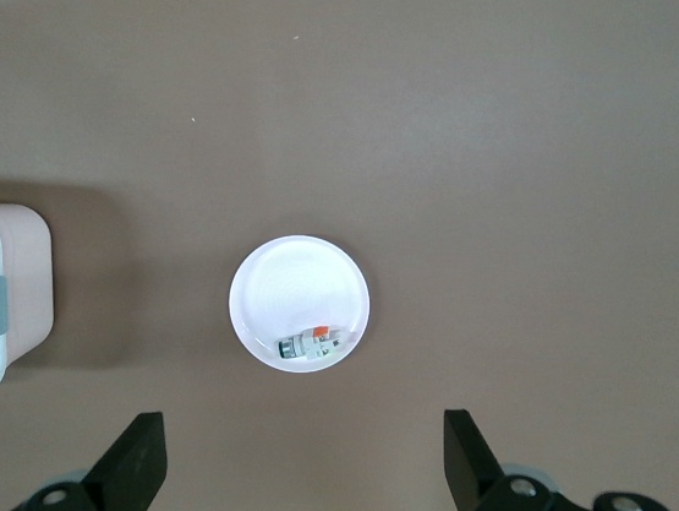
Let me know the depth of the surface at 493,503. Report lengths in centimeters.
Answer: 10.1
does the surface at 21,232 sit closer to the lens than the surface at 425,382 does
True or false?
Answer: True
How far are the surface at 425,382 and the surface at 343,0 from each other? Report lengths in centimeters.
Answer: 50.9
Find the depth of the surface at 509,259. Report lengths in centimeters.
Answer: 62.5
